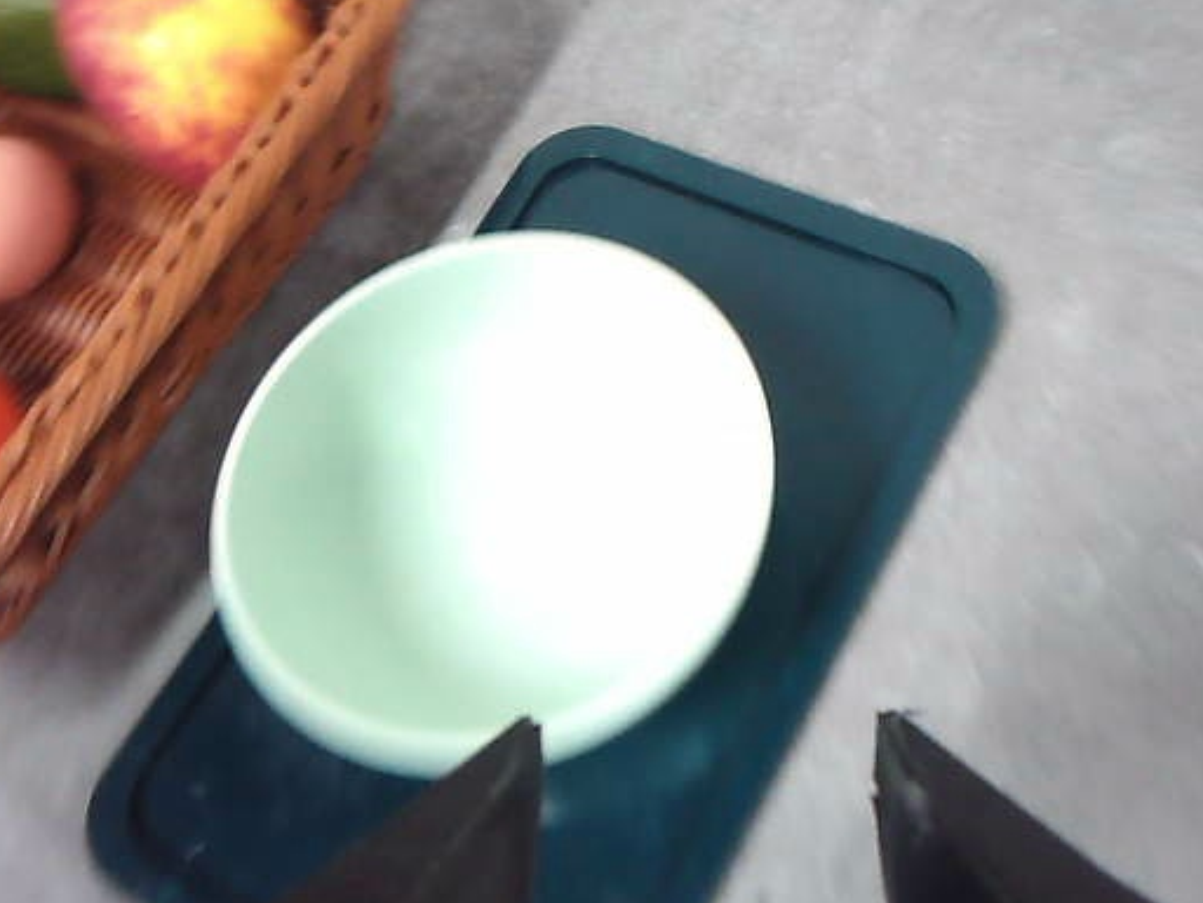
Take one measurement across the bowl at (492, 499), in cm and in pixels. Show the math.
True size ≈ 13.2 cm
Opposite edges: (211, 534), (771, 468)
Size in pixels = √((771 - 211)² + (534 - 468)²) = 564 px
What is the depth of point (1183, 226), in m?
0.32
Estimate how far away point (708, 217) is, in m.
0.34
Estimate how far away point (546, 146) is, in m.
0.35
